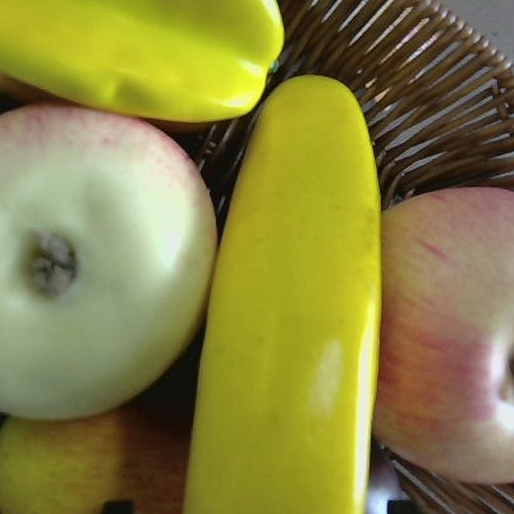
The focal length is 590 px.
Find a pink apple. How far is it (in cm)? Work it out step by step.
Position in the image: (498, 285)
Opposite edges: (489, 482), (502, 191)
Apparent span = sqrt((502 - 489)^2 + (482 - 191)^2) = 291 px
True span ≈ 7.6 cm
Distance from the camera = focal length * true span / apparent span = 590 * 7.6 / 291 = 15.4 cm
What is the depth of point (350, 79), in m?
0.20
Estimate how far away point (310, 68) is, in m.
0.20
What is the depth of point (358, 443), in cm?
11.8
